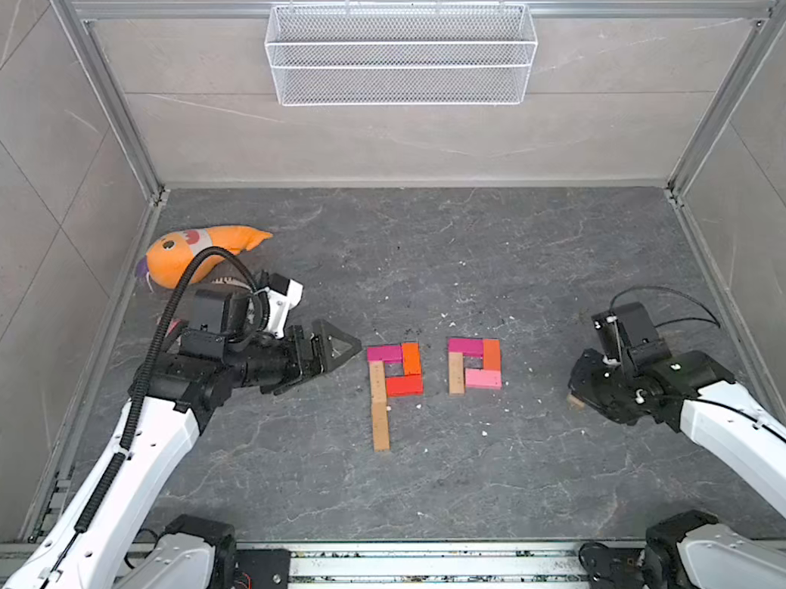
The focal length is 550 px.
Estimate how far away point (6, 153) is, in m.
0.804
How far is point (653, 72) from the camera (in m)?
1.058
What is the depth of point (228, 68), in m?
1.040
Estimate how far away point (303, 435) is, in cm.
88.0
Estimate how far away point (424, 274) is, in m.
1.079
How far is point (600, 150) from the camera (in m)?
1.209
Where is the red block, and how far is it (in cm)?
(409, 382), 93.4 cm
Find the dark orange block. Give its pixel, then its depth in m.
(492, 351), 0.965 m
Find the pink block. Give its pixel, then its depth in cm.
(475, 379), 92.8 cm
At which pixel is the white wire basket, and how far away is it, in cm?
(369, 65), 95.2 cm
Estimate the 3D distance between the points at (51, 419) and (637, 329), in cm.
90.5
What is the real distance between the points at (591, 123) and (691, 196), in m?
0.331
